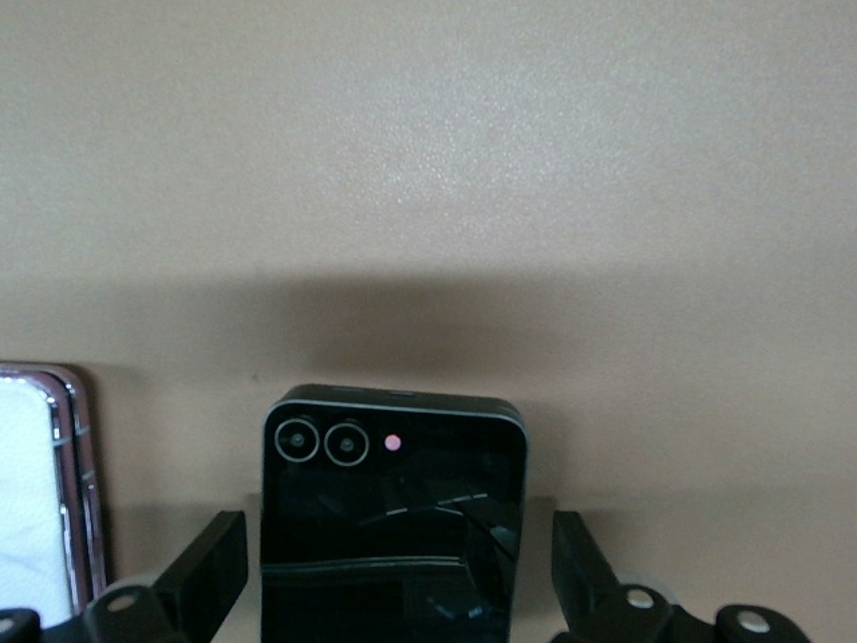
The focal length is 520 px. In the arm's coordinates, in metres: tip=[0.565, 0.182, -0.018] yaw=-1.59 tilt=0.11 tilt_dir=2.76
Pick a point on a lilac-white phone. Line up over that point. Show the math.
Lilac-white phone: at (39, 497)
Where the gripper would land: (400, 523)
Error right in the picture ~ -0.094 m
Error up in the picture ~ 0.022 m
Picture right, in the arm's axes = (cos(yaw), sin(yaw)) = (cos(-1.59), sin(-1.59)) = (-0.019, -1.000)
Picture up, in the arm's axes = (-sin(yaw), cos(yaw)) = (1.000, -0.019)
Move = error right * picture right + error up * picture up = -0.094 * (-0.019, -1.000) + 0.022 * (1.000, -0.019) = (0.024, 0.094) m
Target = tip + move = (0.565, 0.182) + (0.024, 0.094) = (0.589, 0.276) m
Length of the move = sqrt(0.024**2 + 0.094**2) = 0.097 m
Lined up before moving (within 0.02 m)? 0.097 >= 0.02, so no
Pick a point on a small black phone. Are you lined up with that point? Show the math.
Small black phone: at (391, 515)
Where the gripper would land: (400, 523)
Error right in the picture ~ 0.001 m
Error up in the picture ~ 0.017 m
Picture right, in the arm's axes = (cos(yaw), sin(yaw)) = (cos(-1.59), sin(-1.59)) = (-0.019, -1.000)
Picture up, in the arm's axes = (-sin(yaw), cos(yaw)) = (1.000, -0.019)
Move = error right * picture right + error up * picture up = 0.001 * (-0.019, -1.000) + 0.017 * (1.000, -0.019) = (0.017, -0.001) m
Target = tip + move = (0.565, 0.182) + (0.017, -0.001) = (0.582, 0.181) m
Length of the move = sqrt(0.017**2 + (-0.001)**2) = 0.017 m
Lined up (within 0.02 m)? 0.017 < 0.02, so yes
